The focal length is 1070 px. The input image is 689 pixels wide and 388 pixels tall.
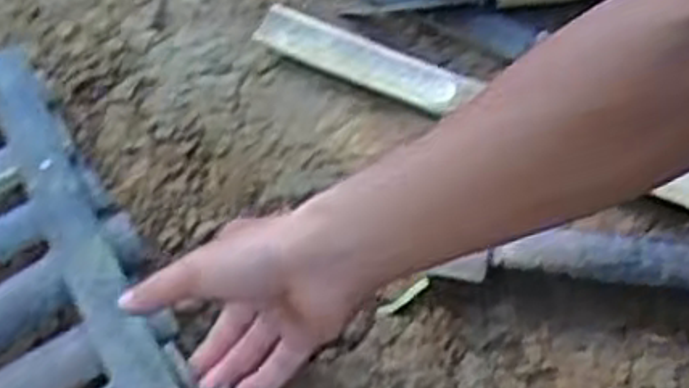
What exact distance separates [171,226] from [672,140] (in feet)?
1.209

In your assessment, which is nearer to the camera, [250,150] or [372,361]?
[372,361]

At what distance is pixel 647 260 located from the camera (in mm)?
653

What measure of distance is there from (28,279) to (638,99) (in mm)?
419

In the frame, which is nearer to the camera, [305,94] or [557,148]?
[557,148]

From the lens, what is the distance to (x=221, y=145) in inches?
30.06

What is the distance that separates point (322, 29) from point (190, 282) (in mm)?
247

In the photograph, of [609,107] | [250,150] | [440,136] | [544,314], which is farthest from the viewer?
[250,150]

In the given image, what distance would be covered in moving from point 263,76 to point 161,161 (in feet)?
0.306

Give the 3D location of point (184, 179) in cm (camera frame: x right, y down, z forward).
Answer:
(-11.0, -1.0, 75.6)

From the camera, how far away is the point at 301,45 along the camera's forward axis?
775 mm

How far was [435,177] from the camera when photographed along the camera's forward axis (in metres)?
0.536

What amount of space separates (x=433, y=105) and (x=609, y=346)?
0.204 meters

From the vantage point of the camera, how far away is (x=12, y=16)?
86.3cm

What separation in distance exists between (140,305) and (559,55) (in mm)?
278

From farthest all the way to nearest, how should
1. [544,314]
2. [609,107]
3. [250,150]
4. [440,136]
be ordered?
[250,150]
[544,314]
[440,136]
[609,107]

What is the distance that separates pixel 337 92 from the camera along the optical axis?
75.5 cm

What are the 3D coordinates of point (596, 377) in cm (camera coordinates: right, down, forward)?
(15.6, 11.4, 65.8)

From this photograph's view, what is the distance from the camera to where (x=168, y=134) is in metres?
0.773

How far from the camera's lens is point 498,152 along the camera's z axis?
0.518 m

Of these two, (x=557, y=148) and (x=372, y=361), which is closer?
(x=557, y=148)

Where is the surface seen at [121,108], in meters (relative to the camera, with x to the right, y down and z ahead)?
(-0.160, -0.062, 0.790)

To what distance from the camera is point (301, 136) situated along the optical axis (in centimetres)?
75.1
